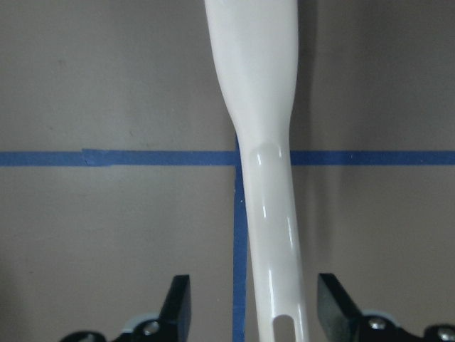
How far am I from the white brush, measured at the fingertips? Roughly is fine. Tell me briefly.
The white brush is located 12 centimetres from the end effector's fingertips.

